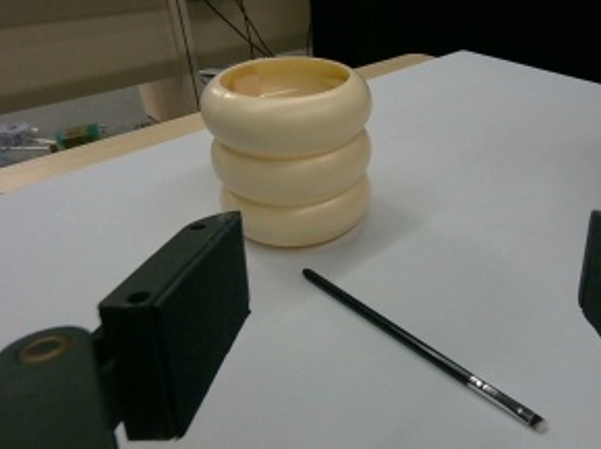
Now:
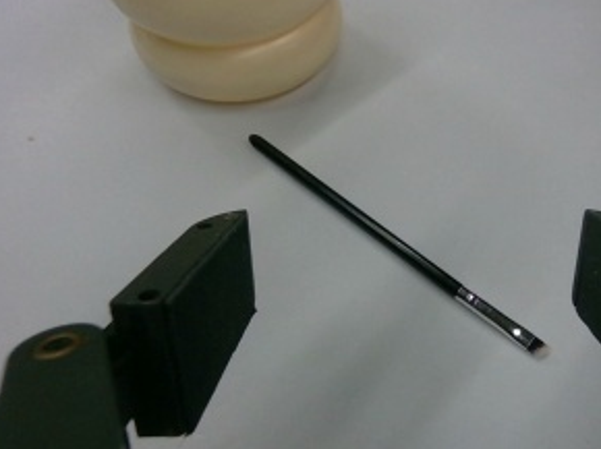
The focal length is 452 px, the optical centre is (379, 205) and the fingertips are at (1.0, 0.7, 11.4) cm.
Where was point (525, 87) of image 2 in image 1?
[513, 235]
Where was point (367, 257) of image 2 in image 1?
[395, 355]
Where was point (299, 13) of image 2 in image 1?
[342, 186]
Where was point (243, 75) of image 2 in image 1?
[298, 226]
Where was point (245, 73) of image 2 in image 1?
[299, 224]
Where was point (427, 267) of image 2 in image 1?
[444, 362]
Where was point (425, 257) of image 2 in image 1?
[443, 355]
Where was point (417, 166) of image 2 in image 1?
[433, 290]
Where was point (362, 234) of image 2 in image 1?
[390, 339]
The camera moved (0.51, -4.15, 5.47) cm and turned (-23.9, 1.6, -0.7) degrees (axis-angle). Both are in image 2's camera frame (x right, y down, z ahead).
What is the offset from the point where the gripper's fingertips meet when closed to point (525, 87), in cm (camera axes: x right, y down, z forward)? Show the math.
Match in image 1: (513, 235)
Lens distortion: small
With the camera's turn undone = (513, 235) rotated by (23.9, -1.6, 0.7) degrees = (508, 42)
Shift in y = 42 - 87 = -45 px
Pixels from centre = 42 - 205 = -163 px
Depth = (focal length · move down - pixels from centre · move ahead) / shift = (452 · (-4.15) - (-163) · 5.47) / (-45) = (-1875.8 - (-891.61)) / (-45) = -984.19 / (-45) = 21.9 cm
Right of the camera = (x - centre x) · depth / focal length = (525 - 379) · 21.9 / 452 = 7.1 cm
Down from the camera = (y - centre y) · depth / focal length = (87 - 205) · 21.9 / 452 = -5.7 cm
From the fingertips = (right, down, depth) - fingertips = (7.1, -5.7, 21.9) - (1.0, 0.7, 11.4) = (6.1, -6.4, 10.5) cm
Between the fingers? no
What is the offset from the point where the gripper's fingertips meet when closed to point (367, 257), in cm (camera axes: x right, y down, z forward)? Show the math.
Match in image 1: (395, 355)
Lens distortion: small
With the camera's turn undone = (395, 355) rotated by (23.9, -1.6, 0.7) degrees = (381, 161)
Shift in y = 161 - 257 = -96 px
Pixels from centre = 161 - 205 = -44 px
Depth = (focal length · move down - pixels from centre · move ahead) / shift = (452 · (-4.15) - (-44) · 5.47) / (-96) = (-1875.8 - (-240.68)) / (-96) = -1635.12 / (-96) = 17.0 cm
Right of the camera = (x - centre x) · depth / focal length = (367 - 379) · 17.0 / 452 = -0.5 cm
Down from the camera = (y - centre y) · depth / focal length = (257 - 205) · 17.0 / 452 = 2.0 cm
From the fingertips = (right, down, depth) - fingertips = (-0.5, 2.0, 17.0) - (1.0, 0.7, 11.4) = (-1.5, 1.3, 5.6) cm
Between the fingers? no
